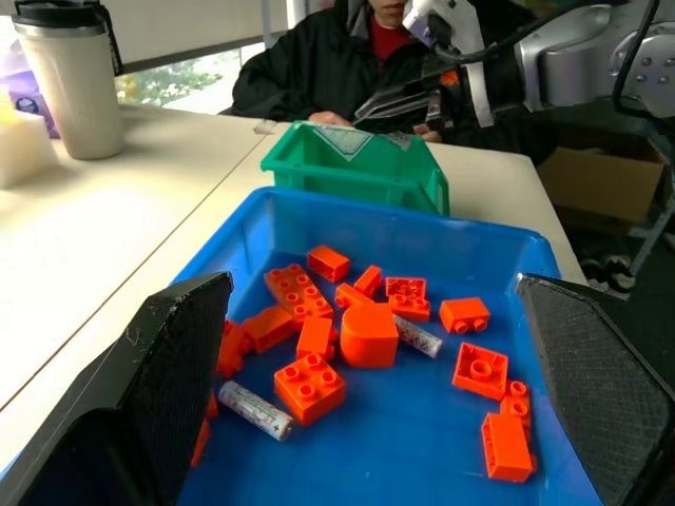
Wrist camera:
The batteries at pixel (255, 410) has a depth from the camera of 0.22m.
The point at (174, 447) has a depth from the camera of 0.07m.
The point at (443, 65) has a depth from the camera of 0.31m.
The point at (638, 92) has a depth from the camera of 0.27m.
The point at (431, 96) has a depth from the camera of 0.32m.
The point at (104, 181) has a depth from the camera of 0.48m.
